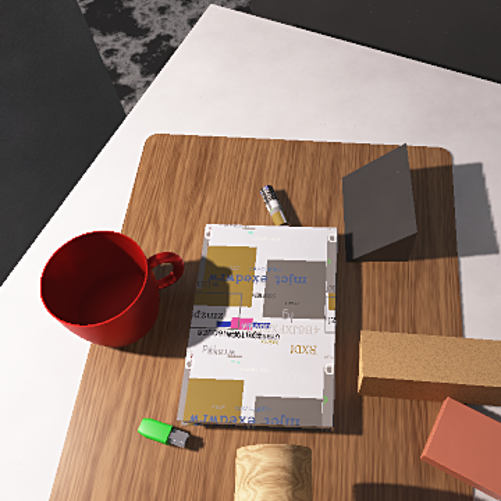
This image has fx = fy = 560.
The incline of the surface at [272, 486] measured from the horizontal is 1 deg.
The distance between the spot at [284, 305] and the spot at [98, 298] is 18 cm.
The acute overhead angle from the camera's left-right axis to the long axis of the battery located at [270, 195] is 71 deg.
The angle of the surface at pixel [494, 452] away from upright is 90 deg.
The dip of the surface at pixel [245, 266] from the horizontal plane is 0 deg.
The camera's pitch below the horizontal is 61 deg.
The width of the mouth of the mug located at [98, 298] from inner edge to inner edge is 9 cm.
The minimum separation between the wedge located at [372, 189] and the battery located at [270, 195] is 6 cm.
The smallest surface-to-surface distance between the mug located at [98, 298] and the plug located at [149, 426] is 7 cm.
